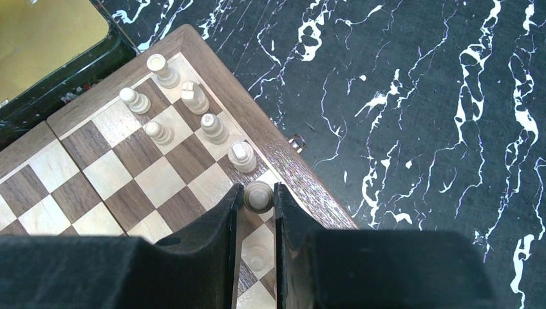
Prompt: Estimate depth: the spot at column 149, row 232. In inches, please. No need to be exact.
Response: 8 inches

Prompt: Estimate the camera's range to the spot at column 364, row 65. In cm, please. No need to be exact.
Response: 26 centimetres

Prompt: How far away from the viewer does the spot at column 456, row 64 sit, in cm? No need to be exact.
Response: 27 centimetres

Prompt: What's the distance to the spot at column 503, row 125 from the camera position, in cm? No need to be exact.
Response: 26 centimetres

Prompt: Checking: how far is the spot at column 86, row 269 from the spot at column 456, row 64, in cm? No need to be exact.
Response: 32 centimetres

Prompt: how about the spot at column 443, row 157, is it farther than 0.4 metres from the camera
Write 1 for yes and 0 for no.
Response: 0

